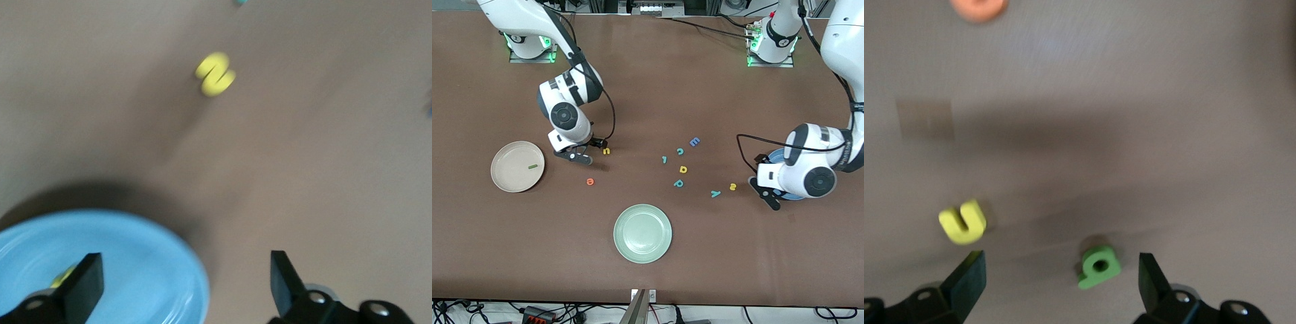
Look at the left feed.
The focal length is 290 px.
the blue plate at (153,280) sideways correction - left 3.6 centimetres
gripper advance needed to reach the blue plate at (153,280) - 8.0 centimetres
